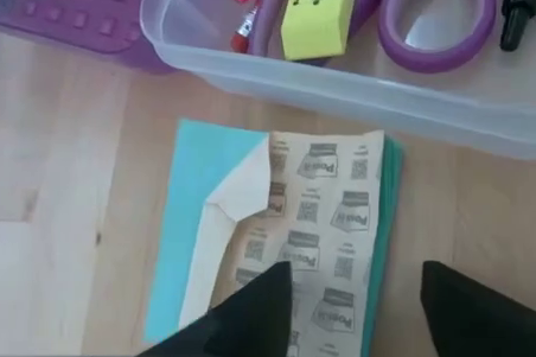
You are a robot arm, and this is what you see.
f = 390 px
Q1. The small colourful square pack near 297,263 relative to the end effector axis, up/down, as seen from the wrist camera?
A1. 0.2 inches up

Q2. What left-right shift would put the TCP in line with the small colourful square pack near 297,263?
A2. 0.7 inches to the left

